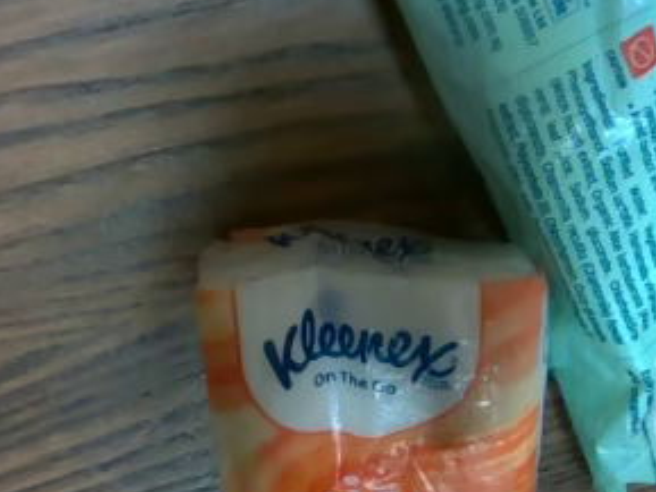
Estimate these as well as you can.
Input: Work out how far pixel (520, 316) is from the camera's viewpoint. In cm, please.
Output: 10.1 cm
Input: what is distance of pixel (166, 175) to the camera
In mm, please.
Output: 124 mm
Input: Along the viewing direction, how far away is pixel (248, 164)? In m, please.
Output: 0.124 m
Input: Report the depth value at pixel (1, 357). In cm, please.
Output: 12.9 cm
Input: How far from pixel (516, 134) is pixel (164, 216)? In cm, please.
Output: 5.9 cm
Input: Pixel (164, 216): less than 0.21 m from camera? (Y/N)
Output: Y
